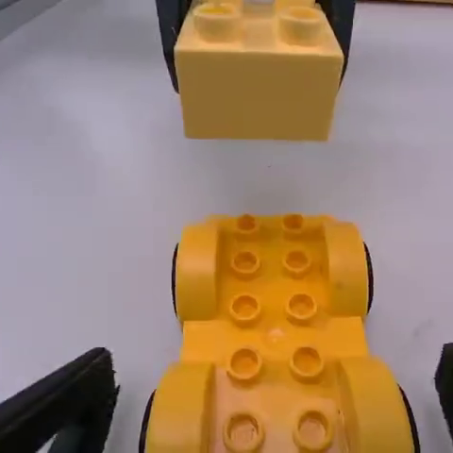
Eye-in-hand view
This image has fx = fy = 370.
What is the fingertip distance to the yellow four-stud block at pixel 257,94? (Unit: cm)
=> 6.6 centimetres
